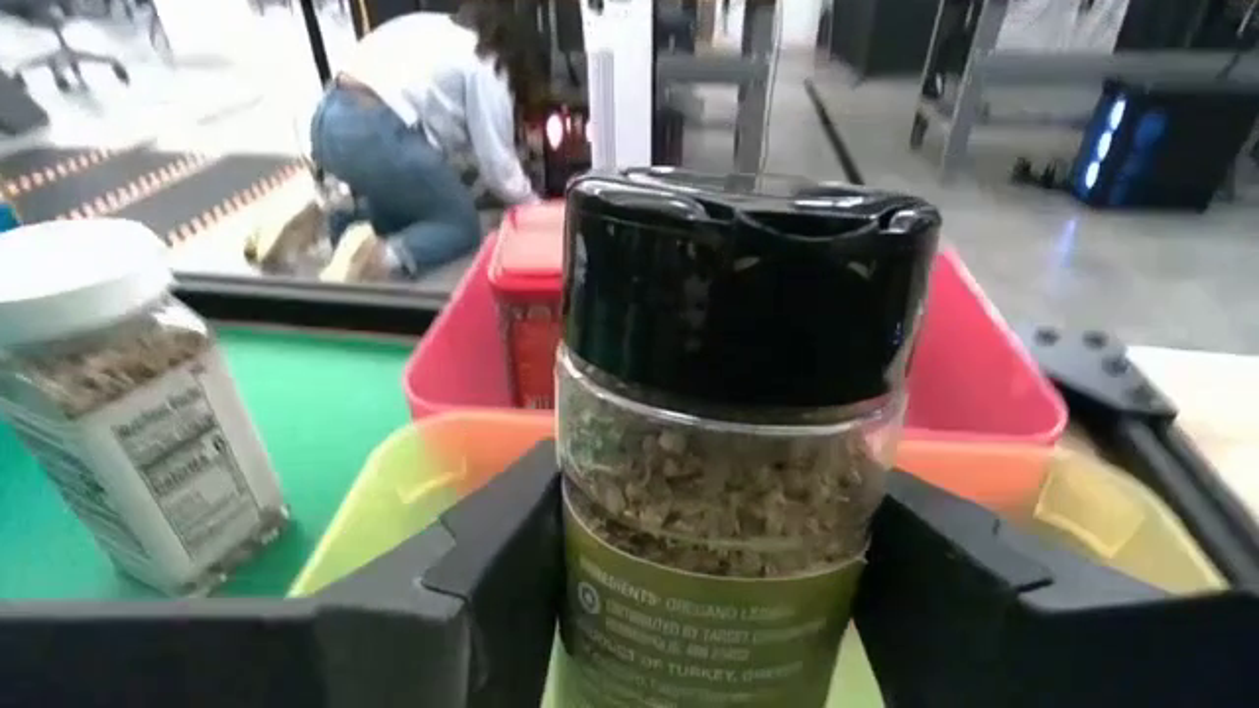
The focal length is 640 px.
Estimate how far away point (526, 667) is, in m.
0.082
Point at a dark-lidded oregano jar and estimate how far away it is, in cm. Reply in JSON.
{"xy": [744, 278], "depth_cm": 6.4}
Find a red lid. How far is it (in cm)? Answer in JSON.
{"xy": [526, 264], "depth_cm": 20.4}
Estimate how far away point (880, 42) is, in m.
4.201
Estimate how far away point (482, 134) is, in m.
2.131
